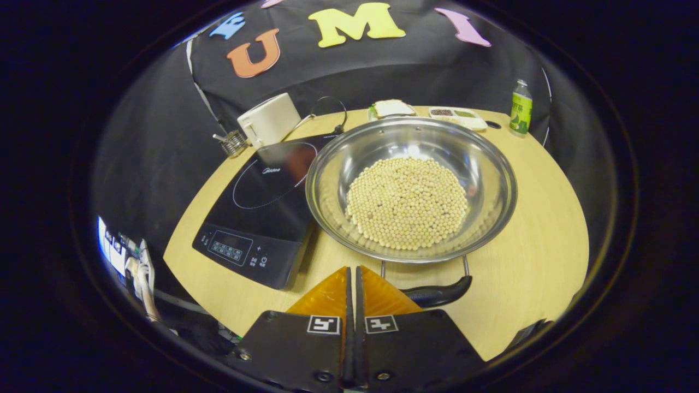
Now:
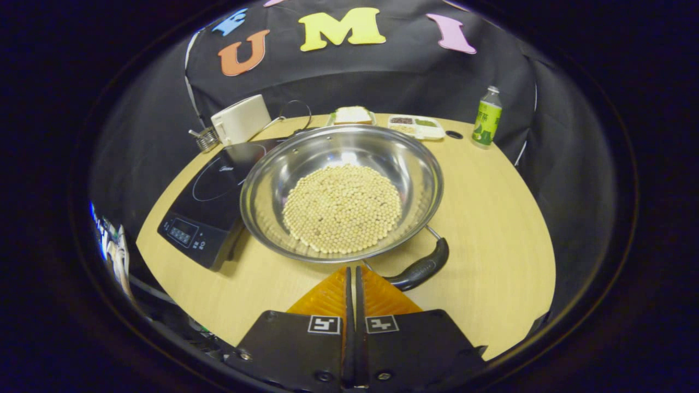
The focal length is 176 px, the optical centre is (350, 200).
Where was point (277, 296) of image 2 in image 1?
hidden
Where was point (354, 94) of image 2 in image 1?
[383, 88]
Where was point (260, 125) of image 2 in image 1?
[291, 125]
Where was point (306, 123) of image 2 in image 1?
[342, 119]
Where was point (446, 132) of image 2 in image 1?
[486, 122]
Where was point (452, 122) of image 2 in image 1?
[487, 112]
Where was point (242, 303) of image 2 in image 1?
hidden
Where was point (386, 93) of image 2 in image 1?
[416, 86]
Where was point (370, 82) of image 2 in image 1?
[398, 75]
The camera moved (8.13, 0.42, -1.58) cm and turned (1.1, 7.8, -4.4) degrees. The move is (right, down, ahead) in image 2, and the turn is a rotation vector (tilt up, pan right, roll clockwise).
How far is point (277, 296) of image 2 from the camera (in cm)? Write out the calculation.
Same point in image 1: hidden, so can't triangulate
Estimated depth ≈ 18.4 cm
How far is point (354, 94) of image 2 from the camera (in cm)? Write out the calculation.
Same point in image 1: (383, 88)
Lens distortion: too large to triangulate
Estimated depth ≈ 61.9 cm
